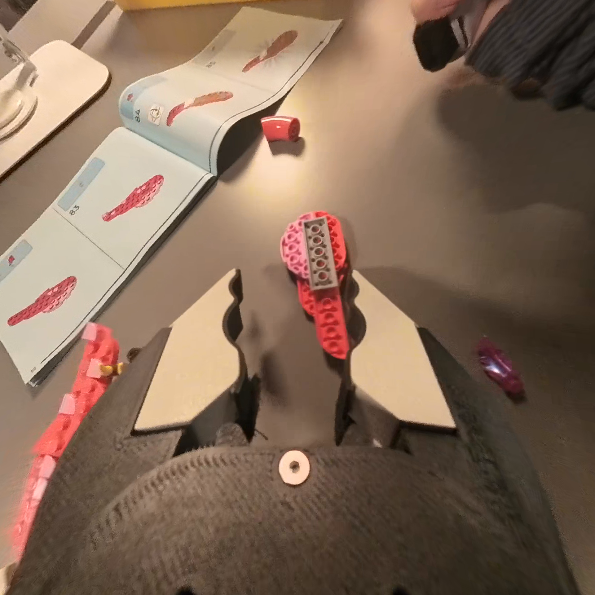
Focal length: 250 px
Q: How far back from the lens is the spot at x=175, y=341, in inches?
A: 3.4
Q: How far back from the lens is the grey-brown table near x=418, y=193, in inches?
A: 6.4
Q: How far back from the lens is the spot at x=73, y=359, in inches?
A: 6.8
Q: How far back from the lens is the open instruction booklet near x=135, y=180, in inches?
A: 8.3
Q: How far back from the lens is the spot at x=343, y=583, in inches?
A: 1.5
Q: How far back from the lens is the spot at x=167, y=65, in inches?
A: 10.3
